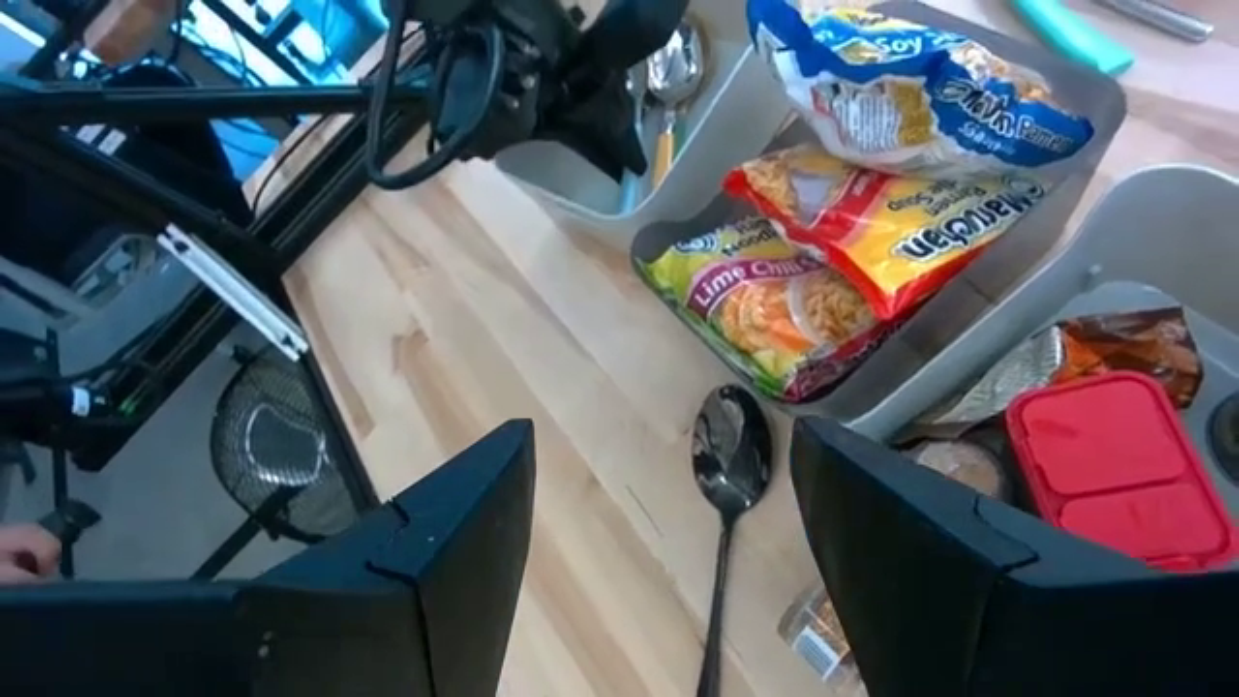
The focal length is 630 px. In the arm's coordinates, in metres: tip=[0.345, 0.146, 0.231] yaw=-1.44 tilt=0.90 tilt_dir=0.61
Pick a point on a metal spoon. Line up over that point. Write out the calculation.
Metal spoon: pixel (730, 450)
Where the gripper would land: (889, 557)
Error right in the picture ~ -0.065 m
Error up in the picture ~ 0.055 m
Picture right, in the arm's axes = (cos(yaw), sin(yaw)) = (cos(-1.44), sin(-1.44)) = (0.130, -0.991)
Picture up, in the arm's axes = (-sin(yaw), cos(yaw)) = (0.991, 0.130)
Move = error right * picture right + error up * picture up = -0.065 * (0.130, -0.991) + 0.055 * (0.991, 0.130) = (0.046, 0.072) m
Target = tip + move = (0.345, 0.146) + (0.046, 0.072) = (0.391, 0.218) m
Length of the move = sqrt(0.046**2 + 0.072**2) = 0.085 m
Already lined up (within 0.02 m)? 0.085 >= 0.02, so no
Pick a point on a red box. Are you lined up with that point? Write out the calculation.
Red box: pixel (1094, 446)
Where the gripper would land: (889, 557)
Error right in the picture ~ 0.081 m
Error up in the picture ~ 0.027 m
Picture right, in the arm's axes = (cos(yaw), sin(yaw)) = (cos(-1.44), sin(-1.44)) = (0.130, -0.991)
Picture up, in the arm's axes = (-sin(yaw), cos(yaw)) = (0.991, 0.130)
Move = error right * picture right + error up * picture up = 0.081 * (0.130, -0.991) + 0.027 * (0.991, 0.130) = (0.037, -0.077) m
Target = tip + move = (0.345, 0.146) + (0.037, -0.077) = (0.382, 0.069) m
Length of the move = sqrt(0.037**2 + (-0.077)**2) = 0.085 m
Lined up (within 0.02 m)? 0.085 >= 0.02, so no
